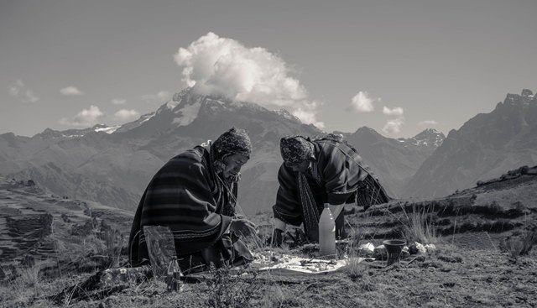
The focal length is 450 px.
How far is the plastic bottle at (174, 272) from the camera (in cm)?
396.3
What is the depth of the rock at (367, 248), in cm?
540.2
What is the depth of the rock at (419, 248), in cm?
535.5
